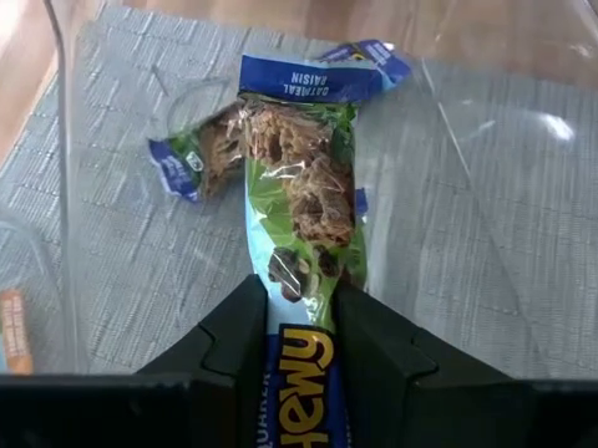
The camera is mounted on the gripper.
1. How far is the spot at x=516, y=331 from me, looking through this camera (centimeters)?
It's 18.2cm away.
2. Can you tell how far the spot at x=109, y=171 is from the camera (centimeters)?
The depth is 20.8cm.
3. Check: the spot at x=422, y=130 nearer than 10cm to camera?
No
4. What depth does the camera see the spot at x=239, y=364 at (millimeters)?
The camera is 62mm from the spot at x=239, y=364.
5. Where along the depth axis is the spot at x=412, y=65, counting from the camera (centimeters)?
Estimated at 23.5cm.
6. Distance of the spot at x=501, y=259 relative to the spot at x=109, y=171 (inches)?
roughly 7.9in
